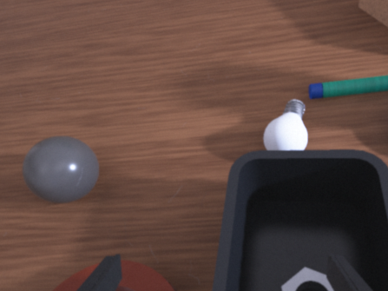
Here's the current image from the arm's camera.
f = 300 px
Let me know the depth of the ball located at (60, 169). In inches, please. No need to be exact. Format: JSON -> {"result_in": 10}
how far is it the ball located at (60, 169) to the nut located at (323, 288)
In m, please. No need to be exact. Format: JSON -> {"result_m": 0.20}
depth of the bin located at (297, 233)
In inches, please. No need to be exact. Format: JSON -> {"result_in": 8}
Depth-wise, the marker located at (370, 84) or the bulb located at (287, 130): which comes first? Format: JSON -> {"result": "bulb"}
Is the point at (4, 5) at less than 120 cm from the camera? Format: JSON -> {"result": true}
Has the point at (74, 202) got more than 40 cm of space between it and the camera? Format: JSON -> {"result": false}
